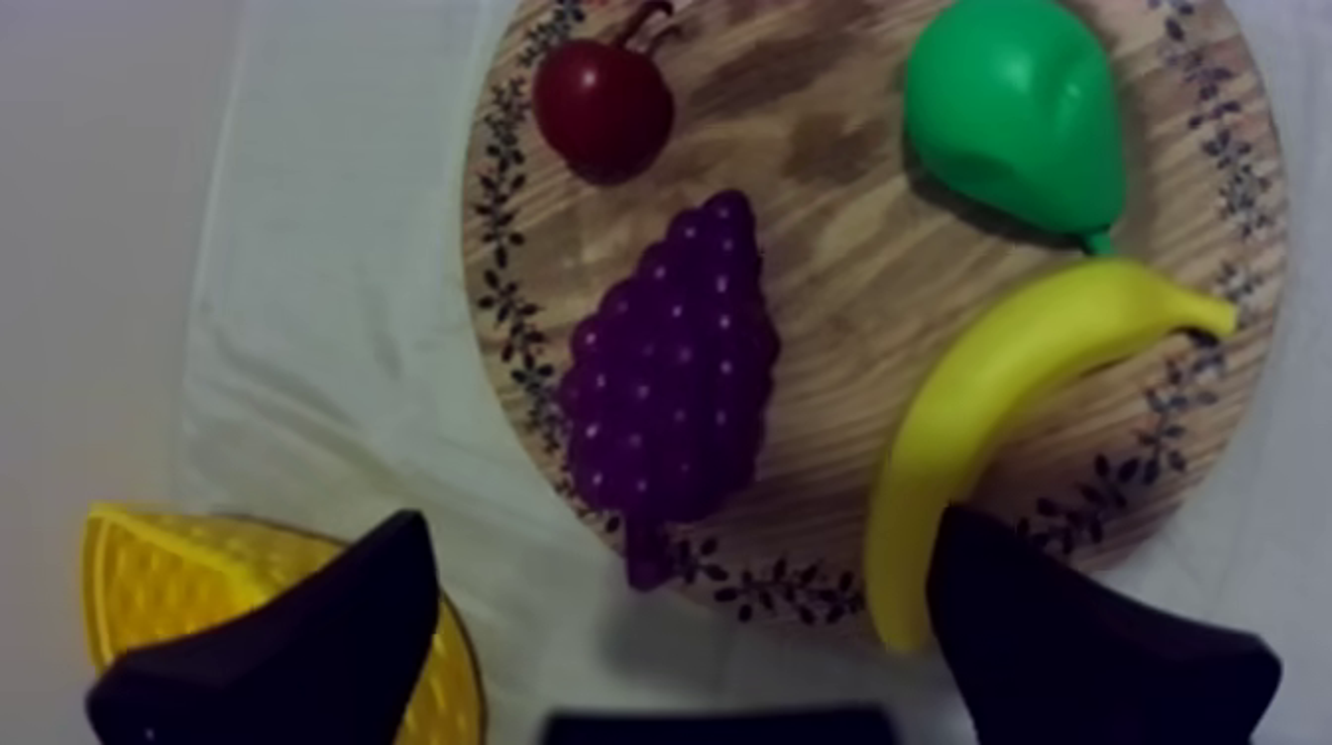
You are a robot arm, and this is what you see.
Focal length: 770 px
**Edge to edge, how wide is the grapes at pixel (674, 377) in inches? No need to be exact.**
3 in.

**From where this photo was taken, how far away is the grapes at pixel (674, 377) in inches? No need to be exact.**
10 in.

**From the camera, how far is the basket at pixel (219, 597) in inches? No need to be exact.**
17 in.

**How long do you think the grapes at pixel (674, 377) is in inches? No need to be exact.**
5 in.

